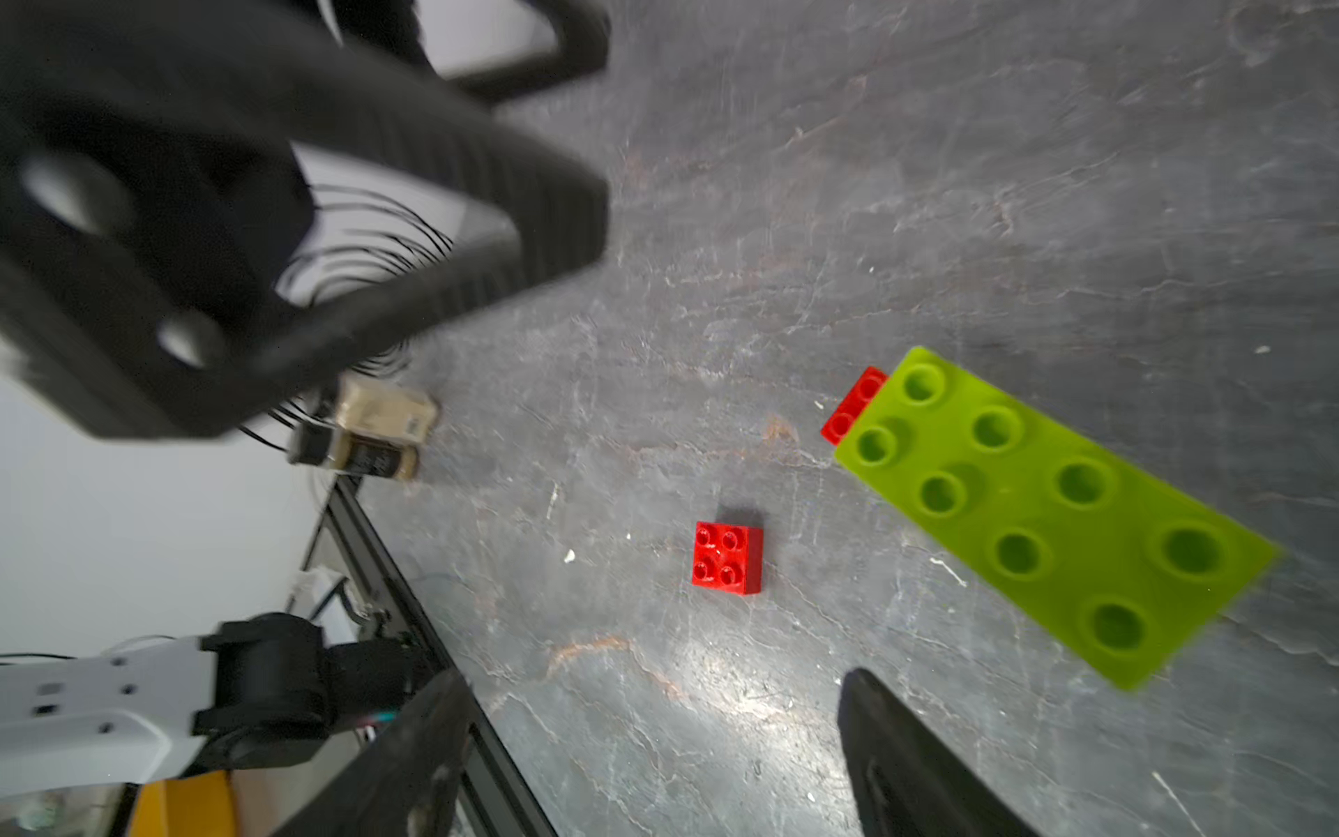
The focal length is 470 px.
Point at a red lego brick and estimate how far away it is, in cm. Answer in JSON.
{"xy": [727, 547], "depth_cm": 23.9}
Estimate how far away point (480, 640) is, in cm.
37.8
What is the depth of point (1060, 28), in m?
0.216
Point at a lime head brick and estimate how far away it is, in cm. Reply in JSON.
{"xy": [1113, 556], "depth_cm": 8.0}
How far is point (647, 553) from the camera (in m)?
0.296
